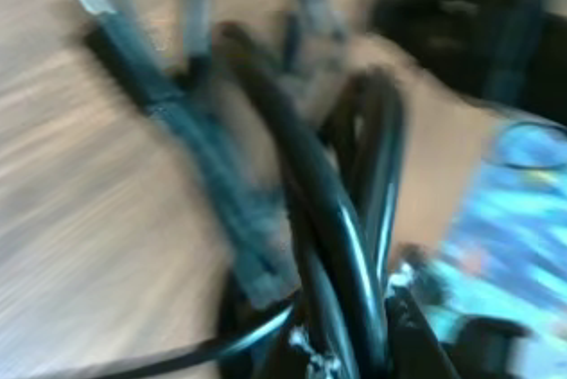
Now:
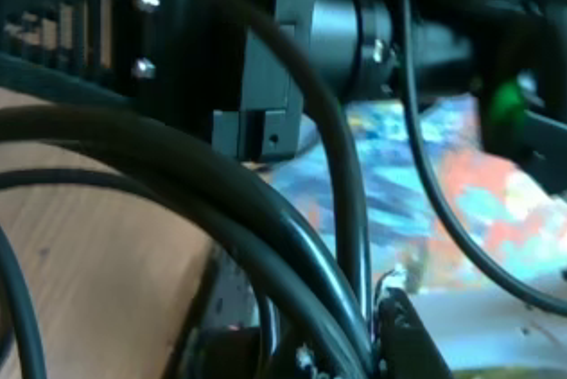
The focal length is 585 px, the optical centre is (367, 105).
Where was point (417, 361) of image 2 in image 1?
on the gripper
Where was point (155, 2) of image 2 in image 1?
moved
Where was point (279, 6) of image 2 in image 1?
moved
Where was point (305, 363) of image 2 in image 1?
on the gripper
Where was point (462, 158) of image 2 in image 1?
out of view
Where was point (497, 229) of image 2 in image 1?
out of view
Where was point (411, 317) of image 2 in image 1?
on the gripper
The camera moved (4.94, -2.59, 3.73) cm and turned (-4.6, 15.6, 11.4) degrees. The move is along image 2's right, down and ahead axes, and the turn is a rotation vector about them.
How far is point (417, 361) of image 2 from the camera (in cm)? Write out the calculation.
Same point in image 1: it moves with the camera, so can't triangulate
Estimated depth ≈ 6.7 cm
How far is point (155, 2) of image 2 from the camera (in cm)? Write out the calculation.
Same point in image 1: it moved, so can't triangulate
Estimated depth ≈ 17.1 cm
